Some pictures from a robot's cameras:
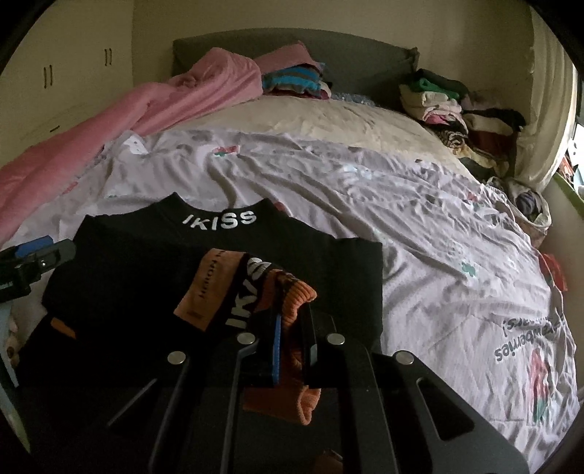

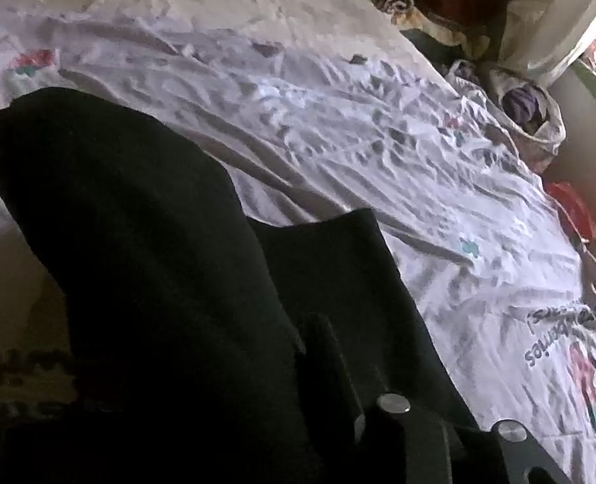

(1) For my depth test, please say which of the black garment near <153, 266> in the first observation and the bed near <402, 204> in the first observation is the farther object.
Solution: the bed
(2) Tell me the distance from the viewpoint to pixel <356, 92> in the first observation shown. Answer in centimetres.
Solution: roughly 144.3 centimetres
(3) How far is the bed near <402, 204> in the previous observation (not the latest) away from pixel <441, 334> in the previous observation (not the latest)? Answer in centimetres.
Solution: roughly 22.9 centimetres
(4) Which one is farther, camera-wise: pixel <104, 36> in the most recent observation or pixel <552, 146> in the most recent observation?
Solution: pixel <552, 146> in the most recent observation
